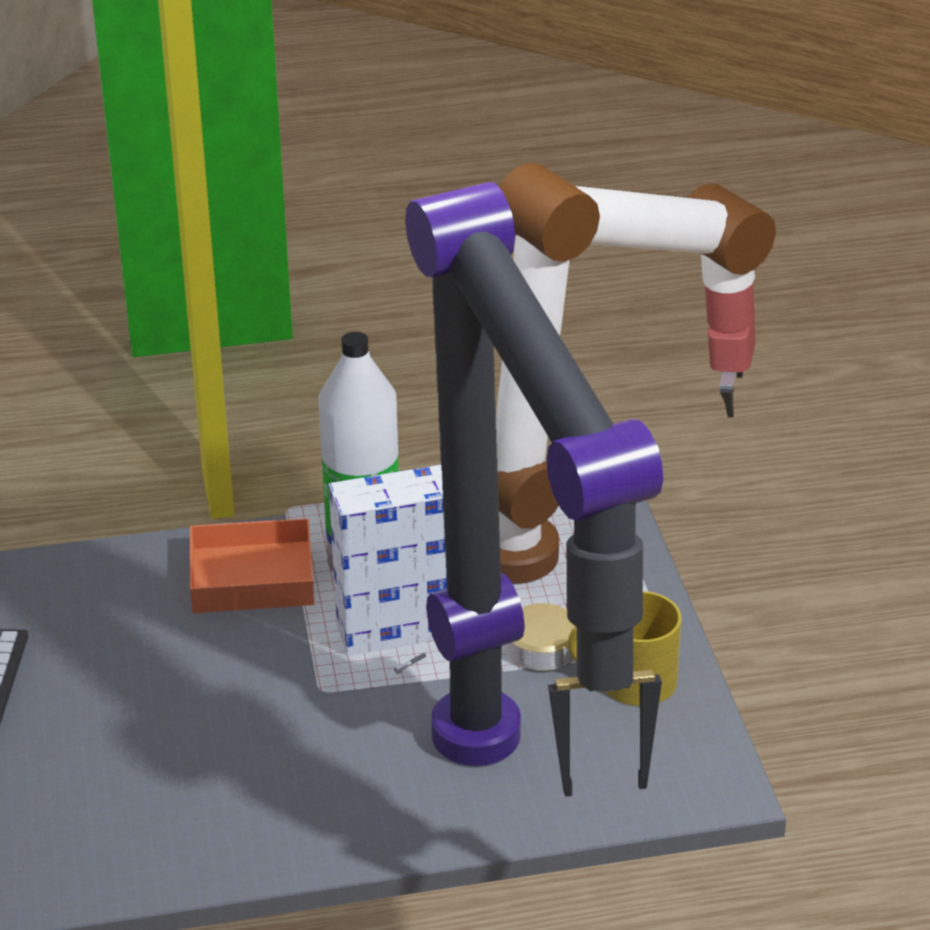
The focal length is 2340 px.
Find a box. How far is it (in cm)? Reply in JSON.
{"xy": [387, 557], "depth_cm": 257.4}
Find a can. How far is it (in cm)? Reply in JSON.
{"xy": [542, 638], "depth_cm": 261.0}
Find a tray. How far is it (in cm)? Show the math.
Position in the image: (250, 565)
Edges: (190, 569), (311, 561)
Size in the image = √((311 - 190)² + (569 - 561)²) = 121 px
True size ≈ 14.2 cm
Distance from the camera = focal length · true size / size in the image = 2340 · 14.2 / 121 = 274.6 cm
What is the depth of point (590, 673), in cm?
214.2
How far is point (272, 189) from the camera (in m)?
4.578
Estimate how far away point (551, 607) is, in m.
2.653
